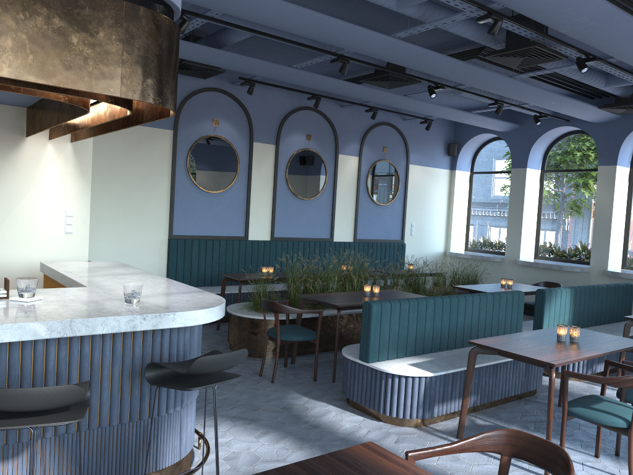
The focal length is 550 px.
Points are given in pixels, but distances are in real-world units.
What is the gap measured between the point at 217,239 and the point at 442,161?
5.30m

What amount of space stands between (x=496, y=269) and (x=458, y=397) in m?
6.44

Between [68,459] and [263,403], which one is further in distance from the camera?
[263,403]

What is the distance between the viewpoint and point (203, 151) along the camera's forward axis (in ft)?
26.3

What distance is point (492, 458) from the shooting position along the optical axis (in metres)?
3.86

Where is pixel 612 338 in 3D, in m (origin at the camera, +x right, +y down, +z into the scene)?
(2.45, 0.84, 4.54)

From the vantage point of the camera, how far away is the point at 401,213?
1063 centimetres

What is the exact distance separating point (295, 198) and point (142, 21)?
6202 millimetres

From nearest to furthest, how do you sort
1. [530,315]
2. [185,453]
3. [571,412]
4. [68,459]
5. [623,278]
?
1. [68,459]
2. [185,453]
3. [571,412]
4. [623,278]
5. [530,315]

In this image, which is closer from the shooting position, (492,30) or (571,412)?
(571,412)

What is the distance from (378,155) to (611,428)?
23.6 feet

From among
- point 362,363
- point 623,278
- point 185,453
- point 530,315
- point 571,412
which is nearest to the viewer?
point 185,453

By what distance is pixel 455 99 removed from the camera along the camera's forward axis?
10.2 metres

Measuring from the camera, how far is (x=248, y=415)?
438cm

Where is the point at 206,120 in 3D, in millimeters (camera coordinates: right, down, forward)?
(-1608, -1707, 8032)

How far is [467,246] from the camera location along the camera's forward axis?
11675 mm

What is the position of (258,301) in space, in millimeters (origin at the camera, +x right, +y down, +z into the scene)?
(-690, 755, 6471)

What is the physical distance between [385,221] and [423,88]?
8.24 ft

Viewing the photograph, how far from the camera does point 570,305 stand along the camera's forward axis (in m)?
6.36

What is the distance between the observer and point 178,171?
308 inches

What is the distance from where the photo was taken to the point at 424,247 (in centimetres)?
1110

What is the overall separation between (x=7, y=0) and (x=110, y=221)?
501 centimetres
